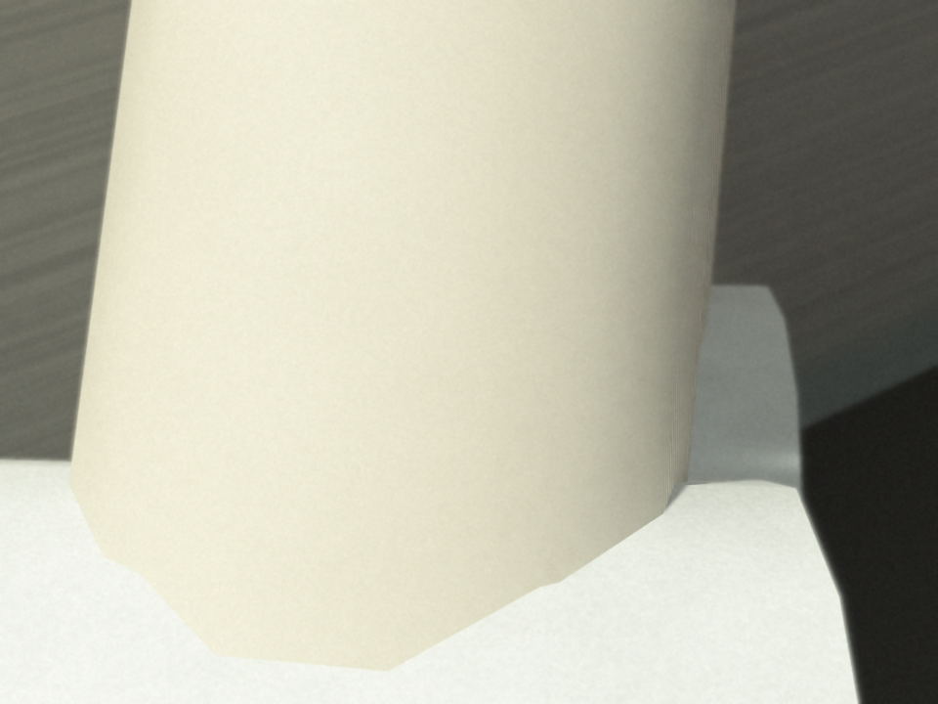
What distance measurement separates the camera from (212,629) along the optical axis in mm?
114

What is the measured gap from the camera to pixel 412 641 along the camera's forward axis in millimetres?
113

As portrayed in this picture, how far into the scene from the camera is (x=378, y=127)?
116 mm

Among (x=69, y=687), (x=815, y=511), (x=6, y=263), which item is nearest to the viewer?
(x=69, y=687)

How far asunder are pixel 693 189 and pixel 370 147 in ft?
0.13

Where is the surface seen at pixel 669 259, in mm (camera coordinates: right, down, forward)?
(22, -10, 130)

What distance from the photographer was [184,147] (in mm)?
124

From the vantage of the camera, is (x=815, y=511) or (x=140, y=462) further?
(x=815, y=511)

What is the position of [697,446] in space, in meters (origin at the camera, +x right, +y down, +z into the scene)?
(0.048, 0.020, 0.247)

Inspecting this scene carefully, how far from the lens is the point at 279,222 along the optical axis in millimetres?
116

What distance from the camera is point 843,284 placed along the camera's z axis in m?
0.51

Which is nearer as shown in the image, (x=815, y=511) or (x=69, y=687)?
(x=69, y=687)

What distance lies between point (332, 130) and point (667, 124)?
0.123 ft

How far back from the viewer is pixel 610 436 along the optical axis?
0.12 metres

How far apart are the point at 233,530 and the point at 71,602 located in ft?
0.06

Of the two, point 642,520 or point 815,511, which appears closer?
point 642,520

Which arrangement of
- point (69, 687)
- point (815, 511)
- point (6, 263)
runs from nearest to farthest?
point (69, 687)
point (6, 263)
point (815, 511)

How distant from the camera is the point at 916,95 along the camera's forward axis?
0.44 metres

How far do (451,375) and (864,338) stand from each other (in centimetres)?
47.5

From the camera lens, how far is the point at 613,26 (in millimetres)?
122

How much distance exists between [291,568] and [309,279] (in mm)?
28

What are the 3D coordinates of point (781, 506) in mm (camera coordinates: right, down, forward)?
(35, 17, 132)

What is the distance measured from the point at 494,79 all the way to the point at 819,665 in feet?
0.21
